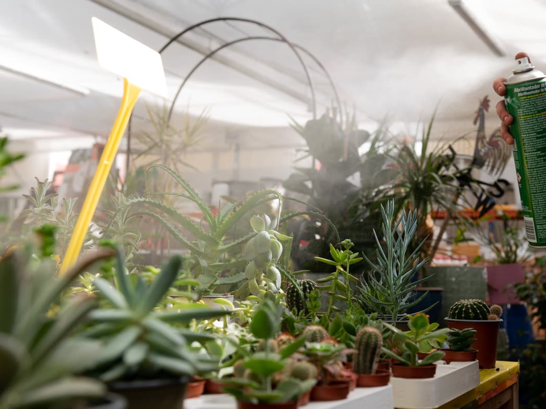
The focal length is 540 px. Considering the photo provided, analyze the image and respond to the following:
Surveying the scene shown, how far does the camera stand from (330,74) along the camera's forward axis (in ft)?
20.6

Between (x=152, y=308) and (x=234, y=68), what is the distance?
211 inches

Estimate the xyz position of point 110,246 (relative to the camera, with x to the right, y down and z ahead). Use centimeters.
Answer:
(-14, 4, 48)

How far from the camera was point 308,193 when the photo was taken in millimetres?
1816

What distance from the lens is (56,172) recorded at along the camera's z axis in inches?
50.7

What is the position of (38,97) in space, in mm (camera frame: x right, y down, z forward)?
(-3140, -1435, 7289)

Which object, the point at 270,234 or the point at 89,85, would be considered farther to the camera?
the point at 89,85

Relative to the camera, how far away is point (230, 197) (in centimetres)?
191

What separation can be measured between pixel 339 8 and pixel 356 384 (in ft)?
14.7

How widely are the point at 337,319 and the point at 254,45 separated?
5347 millimetres

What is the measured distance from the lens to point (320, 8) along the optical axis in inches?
183

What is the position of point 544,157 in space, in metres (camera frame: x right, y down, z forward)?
(0.42, -0.07, 0.84)

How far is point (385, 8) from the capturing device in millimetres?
4650

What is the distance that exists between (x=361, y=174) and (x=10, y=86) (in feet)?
20.8

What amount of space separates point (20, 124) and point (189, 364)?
920 centimetres

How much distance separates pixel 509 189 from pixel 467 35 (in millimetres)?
1868

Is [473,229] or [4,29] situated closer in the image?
[473,229]

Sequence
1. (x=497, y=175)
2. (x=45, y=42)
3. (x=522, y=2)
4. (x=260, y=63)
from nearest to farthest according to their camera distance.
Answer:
(x=497, y=175)
(x=522, y=2)
(x=45, y=42)
(x=260, y=63)

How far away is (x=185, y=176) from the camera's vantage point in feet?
20.7

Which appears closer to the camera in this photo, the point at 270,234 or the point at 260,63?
the point at 270,234

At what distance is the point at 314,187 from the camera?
5.93 feet

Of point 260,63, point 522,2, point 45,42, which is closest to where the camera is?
point 522,2

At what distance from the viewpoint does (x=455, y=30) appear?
198 inches
